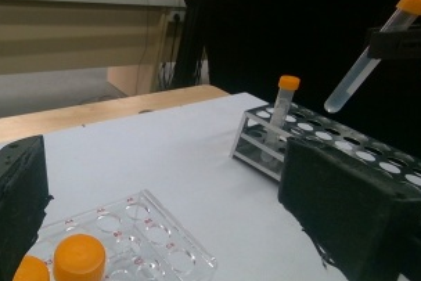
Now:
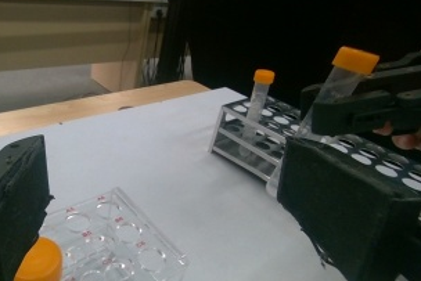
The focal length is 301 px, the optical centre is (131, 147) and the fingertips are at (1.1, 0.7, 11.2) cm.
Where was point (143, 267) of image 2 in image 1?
[173, 268]
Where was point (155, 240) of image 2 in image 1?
[185, 242]
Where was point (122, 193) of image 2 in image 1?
[150, 195]
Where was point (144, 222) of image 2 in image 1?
[173, 224]
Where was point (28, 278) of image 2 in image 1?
[76, 272]
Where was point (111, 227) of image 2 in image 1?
[137, 228]
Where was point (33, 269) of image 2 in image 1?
[78, 264]
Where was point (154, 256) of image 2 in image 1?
[184, 258]
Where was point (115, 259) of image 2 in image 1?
[145, 259]
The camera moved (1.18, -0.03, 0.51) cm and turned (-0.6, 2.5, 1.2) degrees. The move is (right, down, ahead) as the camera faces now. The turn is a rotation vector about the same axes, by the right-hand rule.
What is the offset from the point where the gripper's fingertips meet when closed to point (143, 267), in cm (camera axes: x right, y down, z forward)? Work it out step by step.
In image 1: (173, 268)
Lens distortion: small
Corrected for the turn = (173, 268) rotated by (0.6, -2.5, -1.2) degrees = (162, 263)
Shift in x = 162 - 143 = 19 px
Pixels from centre = 162 - 131 = 31 px
Depth = (focal length * move right - pixels from centre * move ahead) / shift = (301 * 1.18 - 31 * 0.51) / 19 = (355.18 - 15.81) / 19 = 339.37 / 19 = 17.9 cm
Right of the camera = (x - centre x) * depth / focal length = (143 - 131) * 17.9 / 301 = 0.7 cm
Down from the camera = (y - centre y) * depth / focal length = (267 - 147) * 17.9 / 301 = 7.1 cm
From the fingertips = (right, down, depth) - fingertips = (0.7, 7.1, 17.9) - (1.1, 0.7, 11.2) = (-0.4, 6.4, 6.7) cm
If I closed now, would that point be between the fingertips? no
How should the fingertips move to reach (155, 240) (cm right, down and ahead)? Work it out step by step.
In image 1: (185, 242)
Lens distortion: small
Corrected for the turn = (185, 242) rotated by (0.6, -2.5, -1.2) degrees = (173, 237)
Shift in x = 173 - 155 = 18 px
Pixels from centre = 173 - 131 = 42 px
Depth = (focal length * move right - pixels from centre * move ahead) / shift = (301 * 1.18 - 42 * 0.51) / 18 = (355.18 - 21.42) / 18 = 333.76 / 18 = 18.5 cm
Right of the camera = (x - centre x) * depth / focal length = (155 - 131) * 18.5 / 301 = 1.5 cm
Down from the camera = (y - centre y) * depth / focal length = (240 - 147) * 18.5 / 301 = 5.7 cm
From the fingertips = (right, down, depth) - fingertips = (1.5, 5.7, 18.5) - (1.1, 0.7, 11.2) = (0.4, 5.0, 7.3) cm
If I closed now, would that point be between the fingertips? no
